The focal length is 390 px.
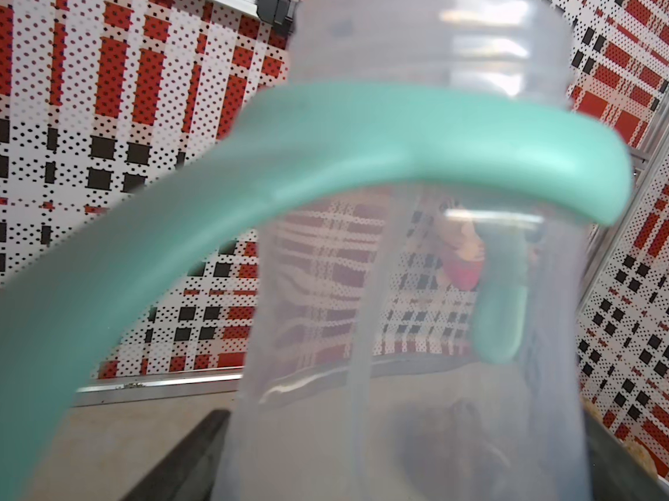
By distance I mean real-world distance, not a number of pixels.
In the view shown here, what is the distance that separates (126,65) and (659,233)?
2.933ft

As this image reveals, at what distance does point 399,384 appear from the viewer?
0.066 meters

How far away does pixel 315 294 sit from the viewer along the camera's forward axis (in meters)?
0.070

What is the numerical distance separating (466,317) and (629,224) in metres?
0.897

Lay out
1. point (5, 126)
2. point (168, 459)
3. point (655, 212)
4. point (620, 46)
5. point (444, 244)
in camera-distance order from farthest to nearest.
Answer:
point (655, 212), point (620, 46), point (5, 126), point (168, 459), point (444, 244)

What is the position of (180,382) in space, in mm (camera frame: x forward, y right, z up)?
(586, -199, -162)

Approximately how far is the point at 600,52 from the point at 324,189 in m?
0.721

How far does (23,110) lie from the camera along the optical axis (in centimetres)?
39.7

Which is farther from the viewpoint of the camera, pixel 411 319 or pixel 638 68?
pixel 638 68

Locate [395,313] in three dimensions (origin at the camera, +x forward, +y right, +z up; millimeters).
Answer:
(66, 11, -10)

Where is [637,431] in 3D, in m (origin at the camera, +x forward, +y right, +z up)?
(0.720, 0.591, -0.331)

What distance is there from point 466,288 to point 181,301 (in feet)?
1.800

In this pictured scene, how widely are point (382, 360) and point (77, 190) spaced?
47.6 cm

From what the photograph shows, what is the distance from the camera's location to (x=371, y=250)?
6.6cm

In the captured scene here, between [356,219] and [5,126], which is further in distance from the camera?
[5,126]

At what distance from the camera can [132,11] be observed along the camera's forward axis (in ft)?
1.236

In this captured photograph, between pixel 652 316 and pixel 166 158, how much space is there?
865 mm

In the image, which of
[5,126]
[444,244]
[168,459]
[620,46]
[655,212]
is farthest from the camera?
[655,212]

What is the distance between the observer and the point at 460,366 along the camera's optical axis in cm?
6.6

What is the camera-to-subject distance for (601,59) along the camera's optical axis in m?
0.562

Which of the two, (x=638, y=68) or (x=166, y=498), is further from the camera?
(x=638, y=68)

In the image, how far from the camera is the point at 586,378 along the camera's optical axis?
81.5cm

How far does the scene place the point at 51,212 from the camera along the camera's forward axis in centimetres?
45.4
